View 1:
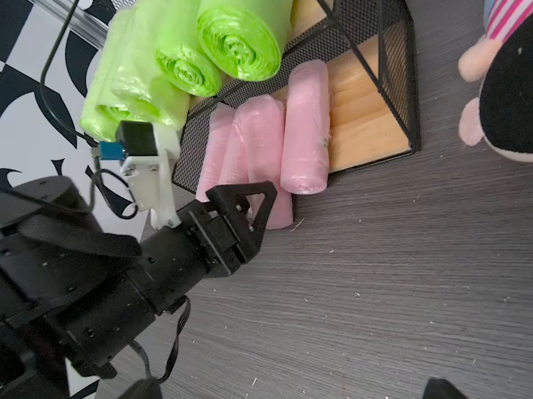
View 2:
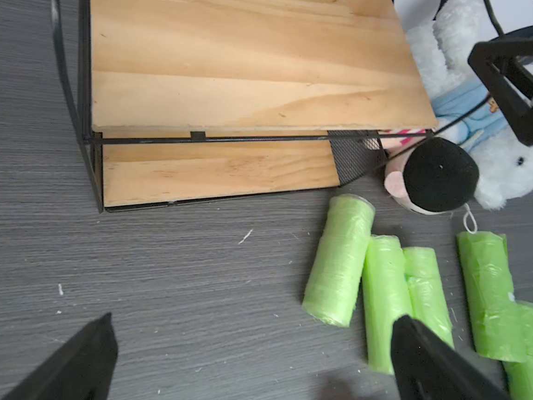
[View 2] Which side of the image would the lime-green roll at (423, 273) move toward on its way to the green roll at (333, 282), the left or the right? left
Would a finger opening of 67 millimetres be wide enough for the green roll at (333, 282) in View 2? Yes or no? yes
